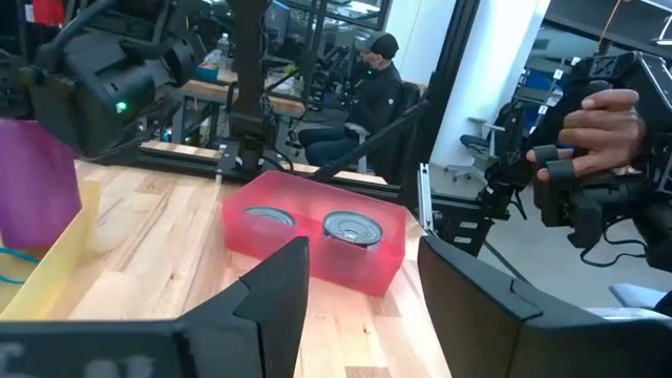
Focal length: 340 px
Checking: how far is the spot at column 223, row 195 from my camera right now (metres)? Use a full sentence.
The z-distance from the camera to the spot at column 223, row 195 is 0.63 m.
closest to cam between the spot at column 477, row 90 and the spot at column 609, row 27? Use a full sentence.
Of the spot at column 477, row 90 and the spot at column 609, row 27, the shallower in depth is the spot at column 477, row 90.
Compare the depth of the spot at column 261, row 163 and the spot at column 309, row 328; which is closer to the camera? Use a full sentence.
In the comparison between the spot at column 261, row 163 and the spot at column 309, row 328, the closer to the camera is the spot at column 309, row 328.
